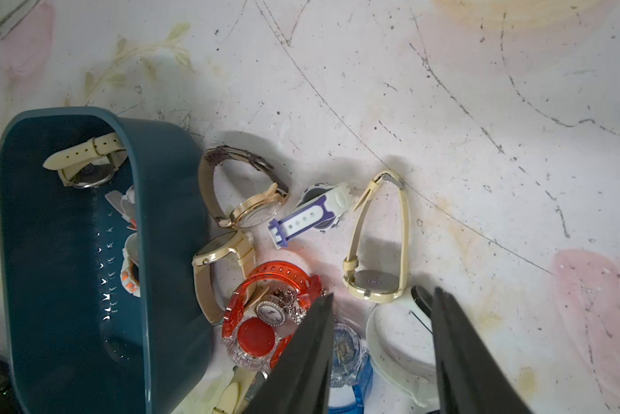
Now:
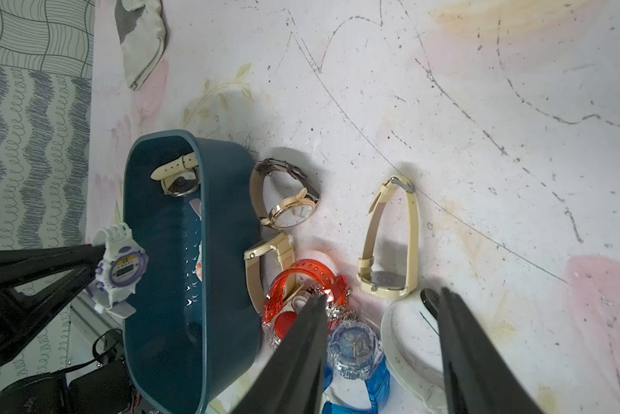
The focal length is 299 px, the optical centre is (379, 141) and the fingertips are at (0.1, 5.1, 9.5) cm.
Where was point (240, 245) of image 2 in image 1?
[185, 248]
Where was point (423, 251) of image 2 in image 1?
[411, 248]
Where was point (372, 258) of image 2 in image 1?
[356, 258]
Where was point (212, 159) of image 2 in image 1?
[146, 147]
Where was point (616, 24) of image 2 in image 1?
[617, 33]
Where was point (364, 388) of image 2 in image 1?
[351, 393]
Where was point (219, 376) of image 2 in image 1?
[166, 396]
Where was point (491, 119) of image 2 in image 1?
[490, 116]
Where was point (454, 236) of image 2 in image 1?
[445, 233]
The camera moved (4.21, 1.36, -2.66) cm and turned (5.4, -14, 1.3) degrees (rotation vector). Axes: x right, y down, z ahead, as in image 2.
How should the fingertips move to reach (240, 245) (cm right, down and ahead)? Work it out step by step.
In image 1: (185, 248)
Lens distortion: small
With the camera's turn undone = (185, 248) rotated by (-5.4, 14, -1.3) degrees = (274, 270)
Shift in x = 274 - 240 = 34 px
Pixels from centre = 274 - 379 = -105 px
Depth = (focal length × move right - pixels from centre × move ahead) / shift = (299 × 4.21 - (-105) × (-2.66)) / 34 = (1258.79 - 279.3) / 34 = 979.49 / 34 = 28.8 cm
Right of the camera ≈ -13.5 cm
Down from the camera ≈ 9.4 cm
From the fingertips = (right, down, depth) - fingertips = (-13.5, 9.4, 28.8) - (0.1, 5.1, 9.5) = (-13.6, 4.3, 19.3) cm
Would the fingertips close on that exact spot? no
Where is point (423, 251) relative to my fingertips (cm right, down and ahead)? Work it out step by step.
In image 1: (411, 248)
Lens distortion: small
With the camera's turn undone = (411, 248) rotated by (-5.4, 14, -1.3) degrees = (495, 287)
Shift in x = 495 - 423 = 72 px
Pixels from centre = 495 - 379 = 116 px
Depth = (focal length × move right - pixels from centre × move ahead) / shift = (299 × 4.21 - 116 × (-2.66)) / 72 = (1258.79 - (-308.56)) / 72 = 1567.35 / 72 = 21.8 cm
Right of the camera ≈ 3.2 cm
Down from the camera ≈ 7.5 cm
From the fingertips = (right, down, depth) - fingertips = (3.2, 7.5, 21.8) - (0.1, 5.1, 9.5) = (3.1, 2.4, 12.3) cm
Would the fingertips close on that exact spot? no
